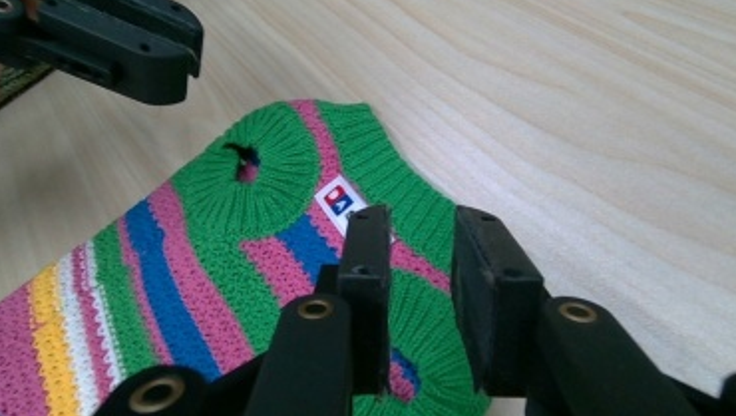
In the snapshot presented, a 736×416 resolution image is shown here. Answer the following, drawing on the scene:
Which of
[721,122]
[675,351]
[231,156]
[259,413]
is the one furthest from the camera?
[231,156]

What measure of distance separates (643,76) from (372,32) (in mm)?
126

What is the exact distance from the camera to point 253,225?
0.583 ft

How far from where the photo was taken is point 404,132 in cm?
18.9

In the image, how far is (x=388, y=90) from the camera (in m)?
0.202

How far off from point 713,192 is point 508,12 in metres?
0.118

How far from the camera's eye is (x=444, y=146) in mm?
180

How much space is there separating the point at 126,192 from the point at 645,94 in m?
0.241

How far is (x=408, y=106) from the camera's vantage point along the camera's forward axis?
0.195m

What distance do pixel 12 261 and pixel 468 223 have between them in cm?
24.2

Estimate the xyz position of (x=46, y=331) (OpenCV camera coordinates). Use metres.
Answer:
(-0.136, 0.052, 0.186)

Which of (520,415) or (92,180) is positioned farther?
(92,180)

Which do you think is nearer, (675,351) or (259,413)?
(259,413)

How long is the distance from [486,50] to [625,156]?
7.8cm

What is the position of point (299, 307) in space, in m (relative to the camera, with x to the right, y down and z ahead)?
(-0.011, 0.016, 0.072)

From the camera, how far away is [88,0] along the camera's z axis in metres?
0.145

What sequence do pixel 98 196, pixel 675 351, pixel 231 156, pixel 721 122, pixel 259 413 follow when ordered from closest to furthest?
pixel 259 413 → pixel 675 351 → pixel 721 122 → pixel 231 156 → pixel 98 196

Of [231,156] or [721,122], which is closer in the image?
[721,122]

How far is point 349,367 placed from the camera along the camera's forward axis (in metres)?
0.063

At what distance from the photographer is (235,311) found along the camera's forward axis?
165 millimetres

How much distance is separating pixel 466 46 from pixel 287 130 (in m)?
0.092

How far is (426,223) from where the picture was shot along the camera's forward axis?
159 mm

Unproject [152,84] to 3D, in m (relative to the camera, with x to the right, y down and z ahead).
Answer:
(-0.071, -0.040, 0.143)
